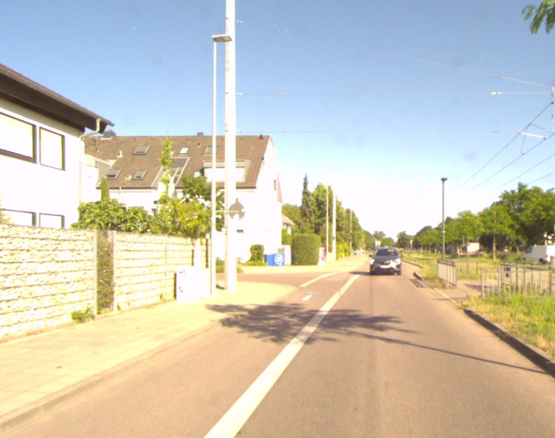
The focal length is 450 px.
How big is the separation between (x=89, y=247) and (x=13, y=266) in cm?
196

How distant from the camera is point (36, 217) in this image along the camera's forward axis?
16394 mm

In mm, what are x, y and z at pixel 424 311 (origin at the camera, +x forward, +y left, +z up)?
(10584, -3729, -2308)

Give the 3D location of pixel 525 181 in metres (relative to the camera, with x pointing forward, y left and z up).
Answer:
(53.66, -32.49, 5.08)

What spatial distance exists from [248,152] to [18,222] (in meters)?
31.5

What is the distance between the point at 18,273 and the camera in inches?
332

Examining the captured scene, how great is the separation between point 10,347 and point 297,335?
460 cm

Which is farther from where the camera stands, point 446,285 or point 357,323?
point 446,285

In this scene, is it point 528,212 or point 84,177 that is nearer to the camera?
point 84,177

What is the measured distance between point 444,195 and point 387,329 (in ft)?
40.9

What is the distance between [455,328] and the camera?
819cm

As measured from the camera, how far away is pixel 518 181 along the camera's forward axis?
5438cm

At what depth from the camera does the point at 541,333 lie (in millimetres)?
6106

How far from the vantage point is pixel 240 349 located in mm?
7909

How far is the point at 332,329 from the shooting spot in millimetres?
9273

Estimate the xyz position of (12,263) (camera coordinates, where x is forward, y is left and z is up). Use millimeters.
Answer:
(8315, 4082, -758)

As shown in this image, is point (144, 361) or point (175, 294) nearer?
point (144, 361)

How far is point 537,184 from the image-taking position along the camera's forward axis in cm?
5254

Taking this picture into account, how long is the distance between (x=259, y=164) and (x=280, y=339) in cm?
3649

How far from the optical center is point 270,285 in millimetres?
21278

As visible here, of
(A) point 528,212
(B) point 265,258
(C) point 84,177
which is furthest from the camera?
(A) point 528,212

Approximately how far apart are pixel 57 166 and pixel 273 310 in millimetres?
9685

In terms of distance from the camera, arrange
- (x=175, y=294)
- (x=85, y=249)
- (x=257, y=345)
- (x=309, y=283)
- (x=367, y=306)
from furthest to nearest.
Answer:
(x=309, y=283)
(x=175, y=294)
(x=367, y=306)
(x=85, y=249)
(x=257, y=345)
